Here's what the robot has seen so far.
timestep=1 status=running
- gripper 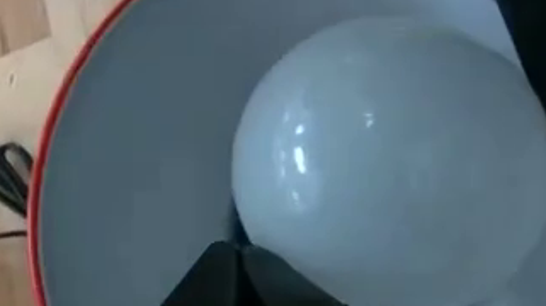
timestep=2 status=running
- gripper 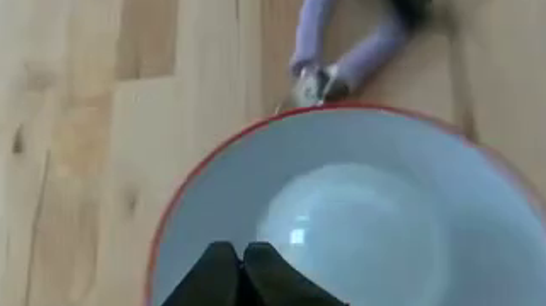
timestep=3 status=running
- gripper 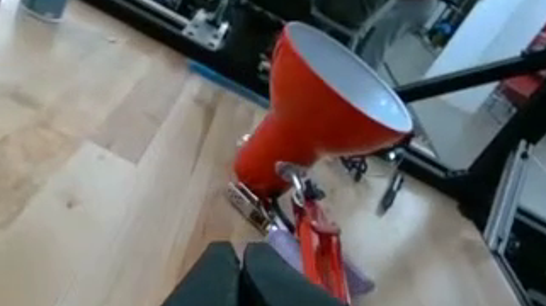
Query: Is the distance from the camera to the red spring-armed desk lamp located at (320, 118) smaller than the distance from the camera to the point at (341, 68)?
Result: yes
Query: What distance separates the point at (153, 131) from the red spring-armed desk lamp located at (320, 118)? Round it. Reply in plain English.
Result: ~15 cm
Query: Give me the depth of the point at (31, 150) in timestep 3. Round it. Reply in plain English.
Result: It's 37 cm away.
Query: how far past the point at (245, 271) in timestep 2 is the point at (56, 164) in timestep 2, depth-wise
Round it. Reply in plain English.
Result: 27 cm more distance.
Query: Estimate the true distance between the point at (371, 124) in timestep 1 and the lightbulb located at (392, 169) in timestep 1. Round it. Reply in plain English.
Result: About 1 cm, straight-line.
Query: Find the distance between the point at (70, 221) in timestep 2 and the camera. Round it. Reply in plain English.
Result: About 34 cm.
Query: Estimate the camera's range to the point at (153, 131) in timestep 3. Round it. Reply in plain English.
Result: Approximately 50 cm.
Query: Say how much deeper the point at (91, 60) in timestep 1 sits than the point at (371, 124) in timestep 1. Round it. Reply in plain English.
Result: 3 cm more distance.
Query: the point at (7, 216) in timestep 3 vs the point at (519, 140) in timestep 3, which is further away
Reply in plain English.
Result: I'd go with the point at (519, 140) in timestep 3.
